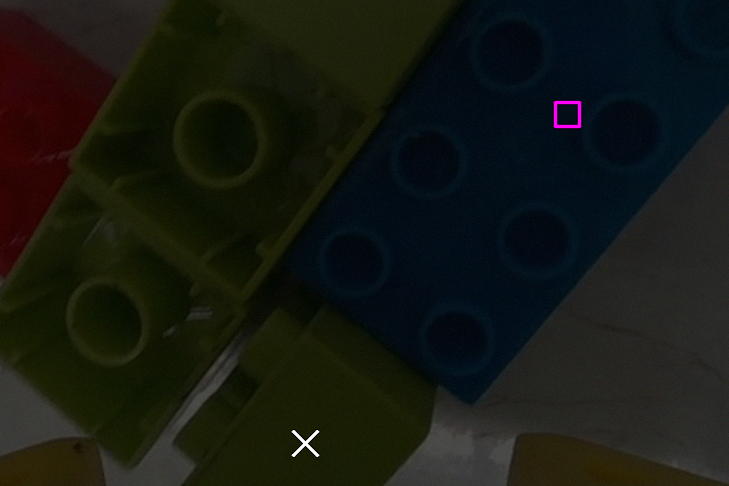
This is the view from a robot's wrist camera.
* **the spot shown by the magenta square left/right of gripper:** right
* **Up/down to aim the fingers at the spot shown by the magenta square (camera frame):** up
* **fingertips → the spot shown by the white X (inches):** 0.2
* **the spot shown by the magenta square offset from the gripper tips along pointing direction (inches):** 0.7
